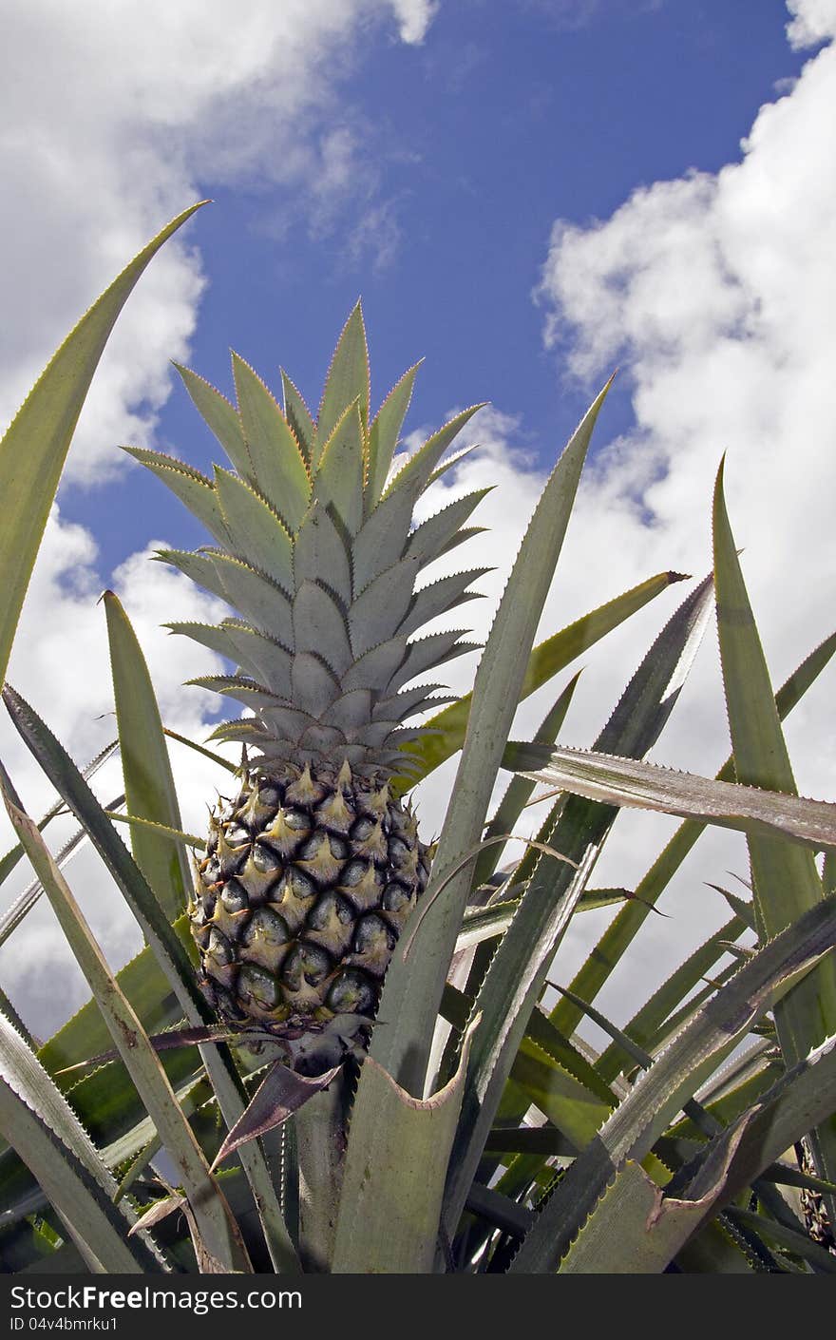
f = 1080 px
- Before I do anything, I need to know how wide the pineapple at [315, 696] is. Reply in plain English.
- Something like 0.123 m.
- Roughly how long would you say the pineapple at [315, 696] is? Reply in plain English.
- Somewhere around 0.381 m.
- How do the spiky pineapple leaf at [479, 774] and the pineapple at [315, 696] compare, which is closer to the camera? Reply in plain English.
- That's the spiky pineapple leaf.
